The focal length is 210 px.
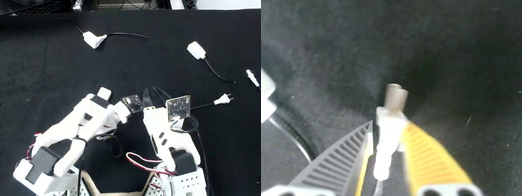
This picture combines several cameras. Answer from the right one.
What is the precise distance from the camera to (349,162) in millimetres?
92

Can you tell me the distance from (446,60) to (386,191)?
0.361 ft

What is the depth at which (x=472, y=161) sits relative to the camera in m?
0.150

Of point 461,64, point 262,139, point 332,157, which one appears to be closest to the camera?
point 332,157

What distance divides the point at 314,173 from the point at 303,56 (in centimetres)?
6.1

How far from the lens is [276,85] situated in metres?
0.117

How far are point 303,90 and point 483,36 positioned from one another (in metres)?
0.102

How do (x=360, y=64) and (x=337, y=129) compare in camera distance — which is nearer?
(x=360, y=64)

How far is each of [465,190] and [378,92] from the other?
0.068m

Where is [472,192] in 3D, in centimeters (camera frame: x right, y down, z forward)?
(2.8, 3.3, 7.4)

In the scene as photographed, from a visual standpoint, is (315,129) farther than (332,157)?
Yes

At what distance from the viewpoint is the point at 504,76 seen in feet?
0.391

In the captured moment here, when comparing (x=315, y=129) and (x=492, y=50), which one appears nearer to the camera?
(x=492, y=50)

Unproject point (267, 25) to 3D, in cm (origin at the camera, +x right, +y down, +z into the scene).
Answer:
(-6.1, -3.6, 10.1)

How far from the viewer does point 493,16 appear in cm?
10.4

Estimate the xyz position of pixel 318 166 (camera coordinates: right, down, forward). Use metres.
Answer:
(-0.031, 0.029, 0.087)

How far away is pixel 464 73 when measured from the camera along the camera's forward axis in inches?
4.63

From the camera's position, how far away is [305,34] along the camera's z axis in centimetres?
10.4

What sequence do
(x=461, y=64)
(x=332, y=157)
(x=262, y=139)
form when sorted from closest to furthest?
1. (x=332, y=157)
2. (x=461, y=64)
3. (x=262, y=139)

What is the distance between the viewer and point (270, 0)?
9.6cm

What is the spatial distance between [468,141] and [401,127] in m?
0.054

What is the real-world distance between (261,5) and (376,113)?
81 mm

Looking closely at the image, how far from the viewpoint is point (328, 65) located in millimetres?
113
